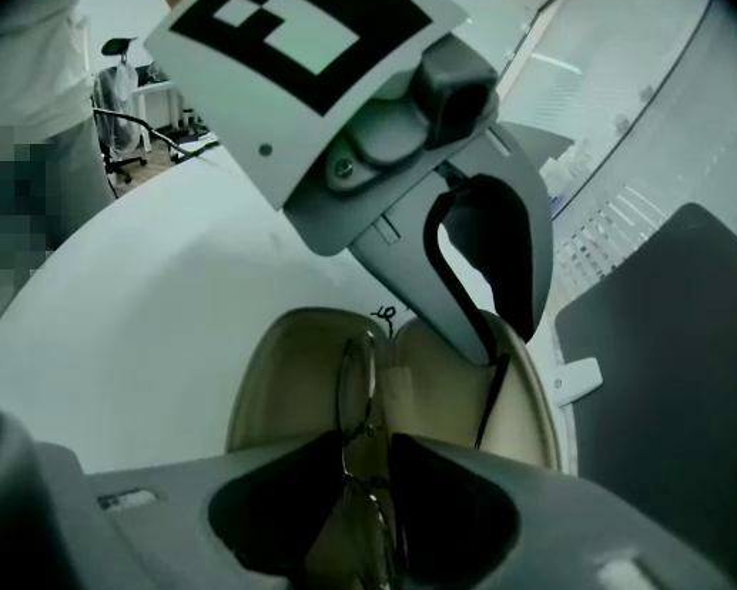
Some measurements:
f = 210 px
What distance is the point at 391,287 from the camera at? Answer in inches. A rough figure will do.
I'd say 4 in.
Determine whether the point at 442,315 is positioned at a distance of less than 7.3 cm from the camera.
No.
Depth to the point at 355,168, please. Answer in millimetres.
About 89 mm.
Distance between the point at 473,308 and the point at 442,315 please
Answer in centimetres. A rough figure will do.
Approximately 2 cm.
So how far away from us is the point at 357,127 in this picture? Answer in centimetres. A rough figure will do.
The point at 357,127 sits about 8 cm away.
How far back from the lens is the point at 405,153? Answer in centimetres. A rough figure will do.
It's roughly 9 cm from the lens.
